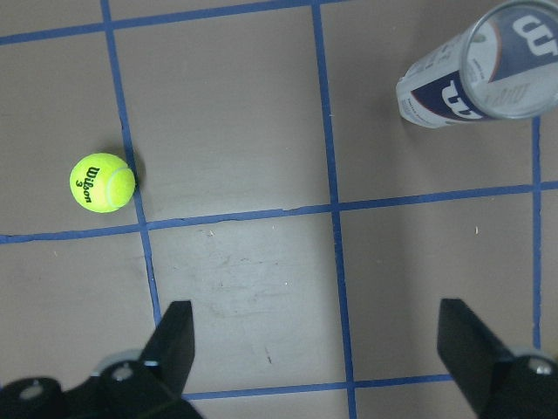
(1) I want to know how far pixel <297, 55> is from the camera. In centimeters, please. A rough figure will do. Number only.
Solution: 47
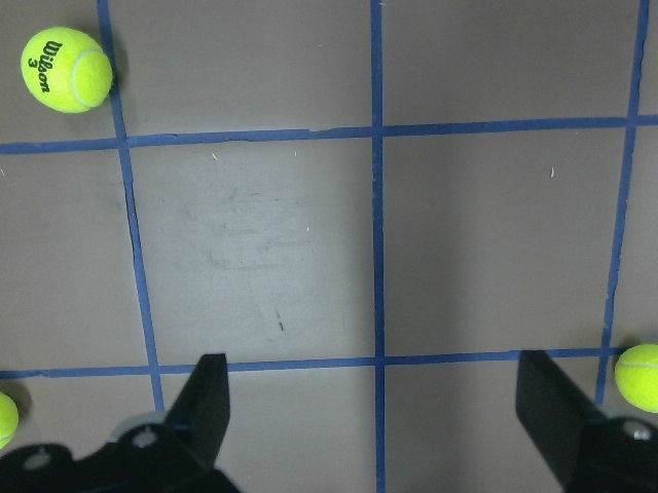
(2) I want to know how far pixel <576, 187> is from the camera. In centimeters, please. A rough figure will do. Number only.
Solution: 47
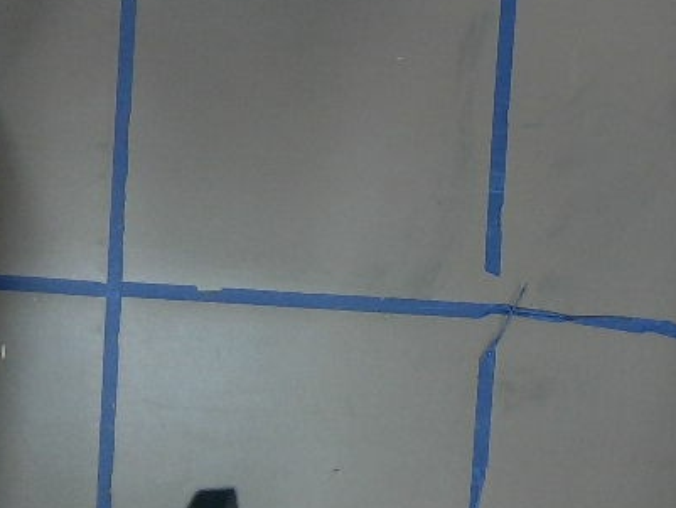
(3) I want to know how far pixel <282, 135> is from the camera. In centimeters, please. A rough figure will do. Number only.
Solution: 50
